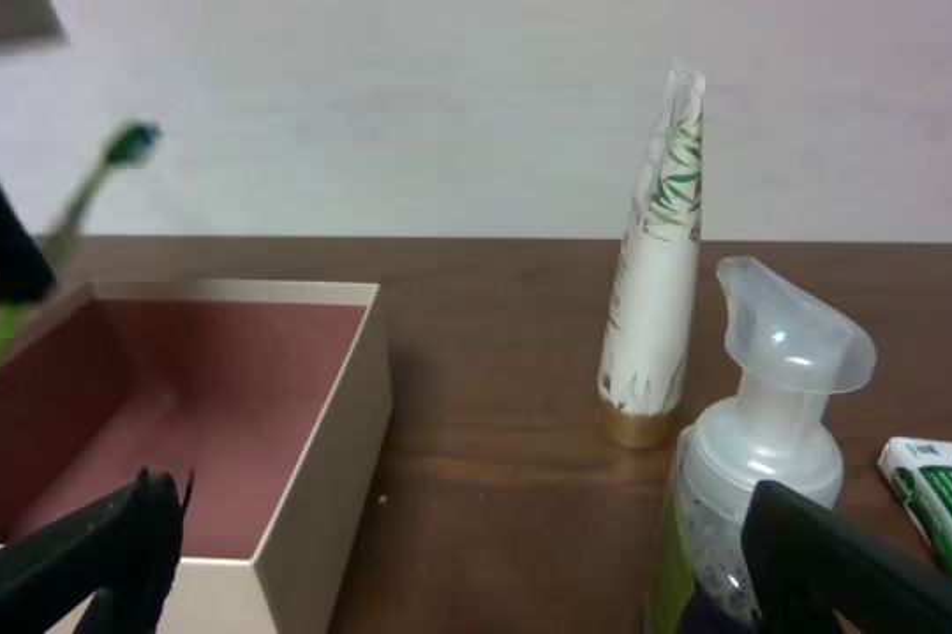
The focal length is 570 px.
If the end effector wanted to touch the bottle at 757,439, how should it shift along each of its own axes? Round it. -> Go 8 cm to the right, 3 cm down and 6 cm forward.
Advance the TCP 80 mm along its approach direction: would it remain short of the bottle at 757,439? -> no
